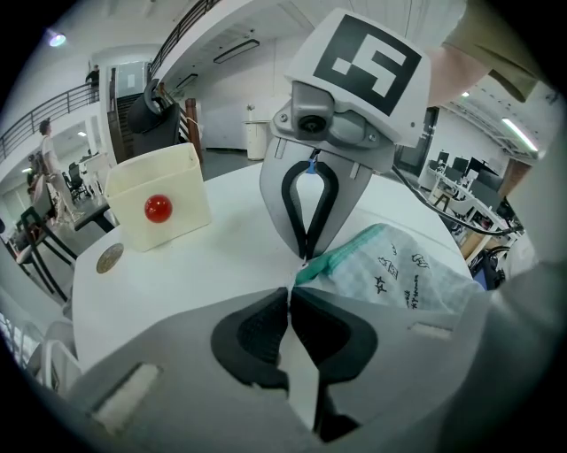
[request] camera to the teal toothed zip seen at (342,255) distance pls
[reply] 0.122 meters
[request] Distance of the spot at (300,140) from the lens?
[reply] 0.108 meters
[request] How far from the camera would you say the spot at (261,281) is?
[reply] 0.117 meters
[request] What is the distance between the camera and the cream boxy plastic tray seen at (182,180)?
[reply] 0.124 meters
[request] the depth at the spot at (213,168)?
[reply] 2.035 meters
